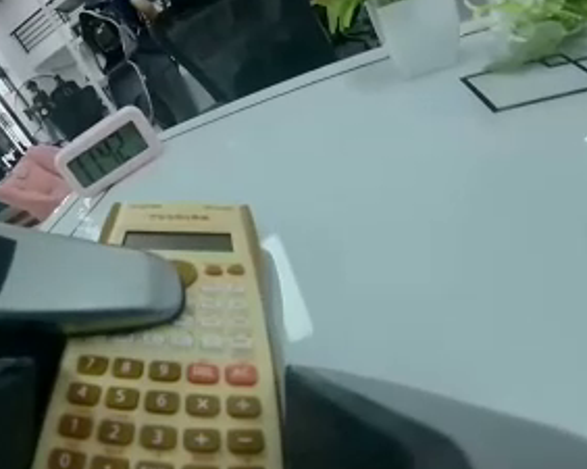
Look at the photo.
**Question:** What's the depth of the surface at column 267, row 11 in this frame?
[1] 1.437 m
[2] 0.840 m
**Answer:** [2] 0.840 m

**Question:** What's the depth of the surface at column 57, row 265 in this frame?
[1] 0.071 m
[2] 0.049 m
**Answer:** [1] 0.071 m

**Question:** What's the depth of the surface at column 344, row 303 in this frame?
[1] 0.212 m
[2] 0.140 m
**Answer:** [2] 0.140 m

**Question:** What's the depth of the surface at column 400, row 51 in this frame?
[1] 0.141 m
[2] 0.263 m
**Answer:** [2] 0.263 m

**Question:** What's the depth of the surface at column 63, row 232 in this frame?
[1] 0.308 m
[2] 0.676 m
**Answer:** [1] 0.308 m

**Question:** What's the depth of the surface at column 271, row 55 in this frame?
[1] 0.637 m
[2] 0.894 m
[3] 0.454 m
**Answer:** [2] 0.894 m

